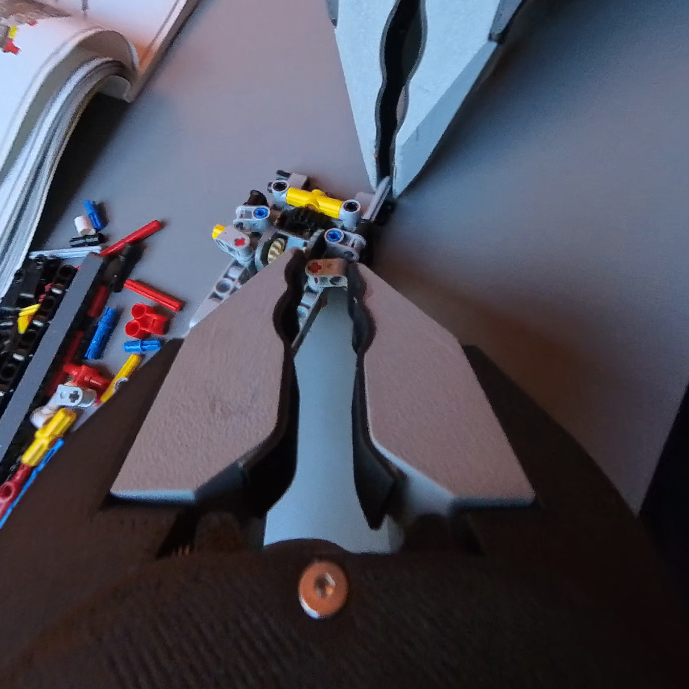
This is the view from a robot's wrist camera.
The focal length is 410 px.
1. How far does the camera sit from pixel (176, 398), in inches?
3.2
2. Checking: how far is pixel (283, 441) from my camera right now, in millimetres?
76
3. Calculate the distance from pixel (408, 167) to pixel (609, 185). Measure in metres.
0.083
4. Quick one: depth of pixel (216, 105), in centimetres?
20.3
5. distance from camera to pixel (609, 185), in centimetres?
16.7
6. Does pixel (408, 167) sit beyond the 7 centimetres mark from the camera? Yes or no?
yes
